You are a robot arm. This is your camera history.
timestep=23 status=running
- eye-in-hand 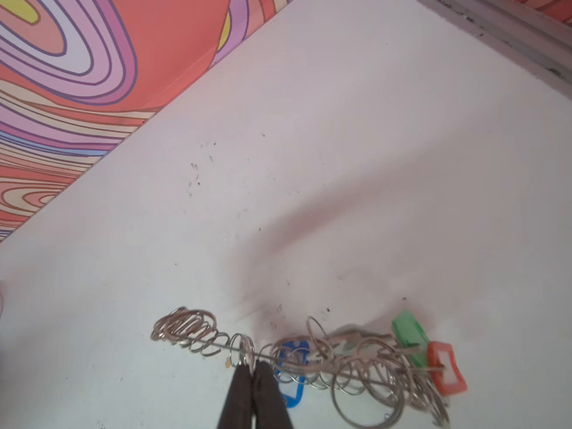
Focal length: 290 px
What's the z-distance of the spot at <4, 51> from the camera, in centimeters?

35.3 cm

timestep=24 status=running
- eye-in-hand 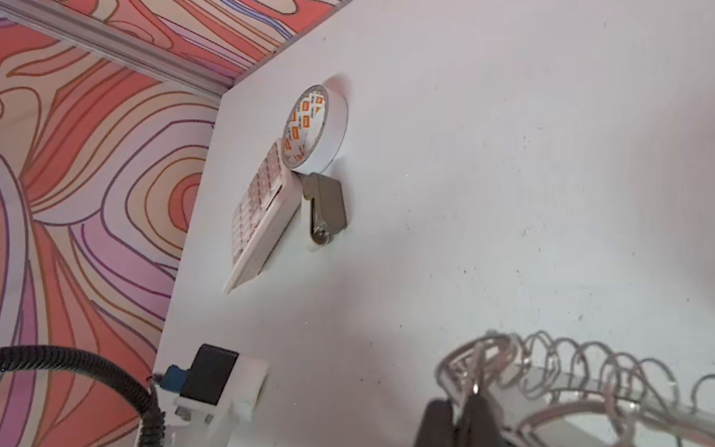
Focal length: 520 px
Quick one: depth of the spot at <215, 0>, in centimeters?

72.7 cm

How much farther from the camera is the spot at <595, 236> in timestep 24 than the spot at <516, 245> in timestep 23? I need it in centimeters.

7.5 cm

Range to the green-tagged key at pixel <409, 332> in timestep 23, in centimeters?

20.9 cm

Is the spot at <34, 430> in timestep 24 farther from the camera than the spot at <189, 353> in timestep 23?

yes

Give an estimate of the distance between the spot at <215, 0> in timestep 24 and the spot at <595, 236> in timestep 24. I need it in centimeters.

62.6 cm

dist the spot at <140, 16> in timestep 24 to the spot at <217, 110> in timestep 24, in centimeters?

19.2 cm

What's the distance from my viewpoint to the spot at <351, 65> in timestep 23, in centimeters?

32.7 cm

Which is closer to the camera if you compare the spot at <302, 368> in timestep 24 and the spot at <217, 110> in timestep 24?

the spot at <302, 368> in timestep 24

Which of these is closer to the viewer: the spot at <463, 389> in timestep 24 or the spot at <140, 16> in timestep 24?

the spot at <463, 389> in timestep 24

